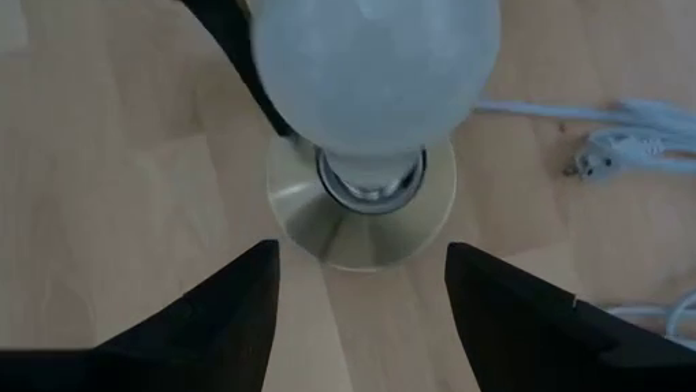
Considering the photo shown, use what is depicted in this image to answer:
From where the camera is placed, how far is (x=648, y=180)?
9.65 inches

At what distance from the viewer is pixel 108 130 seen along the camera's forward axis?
0.773 ft

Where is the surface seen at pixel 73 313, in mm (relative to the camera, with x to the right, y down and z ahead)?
(-148, 64, 232)

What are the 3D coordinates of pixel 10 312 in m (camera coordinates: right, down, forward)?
(-0.183, 0.063, 0.230)

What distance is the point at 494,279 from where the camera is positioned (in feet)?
0.279

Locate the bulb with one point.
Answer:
(378, 40)

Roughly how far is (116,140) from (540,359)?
0.769 feet

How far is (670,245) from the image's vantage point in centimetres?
24.4

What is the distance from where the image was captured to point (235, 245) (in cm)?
23.6

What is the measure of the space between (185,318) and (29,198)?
0.226 meters

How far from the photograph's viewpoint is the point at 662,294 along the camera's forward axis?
0.798 feet

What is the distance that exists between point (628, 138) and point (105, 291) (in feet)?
0.936

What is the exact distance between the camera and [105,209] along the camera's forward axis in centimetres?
23.4

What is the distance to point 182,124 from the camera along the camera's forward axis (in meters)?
0.237

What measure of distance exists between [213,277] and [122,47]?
0.690 feet
